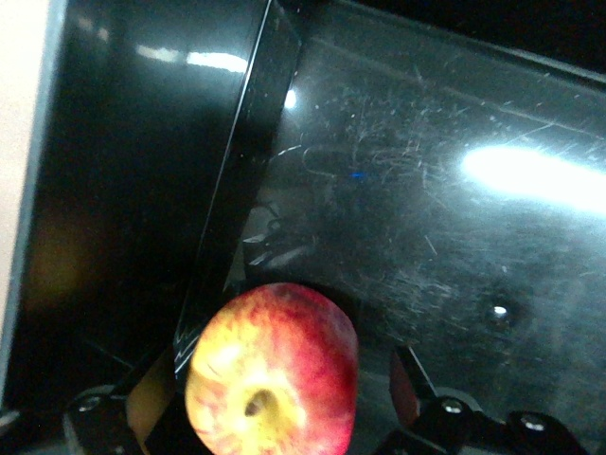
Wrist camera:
Judging by eye, pixel (57,137) is 8.8 centimeters from the camera.
Along the optical axis, pixel (439,263) is offset behind pixel (57,59) by 9.3 centimeters.
Between pixel (167,256) and pixel (303,346), the one lying at greater depth is pixel (167,256).
Measured from the camera, pixel (294,154) is 17.6 centimeters away.
Seen from the camera, pixel (197,287) lies at a depth of 19.7 centimeters.
The distance of pixel (57,59) from pixel (197,287) is about 13.5 centimeters.
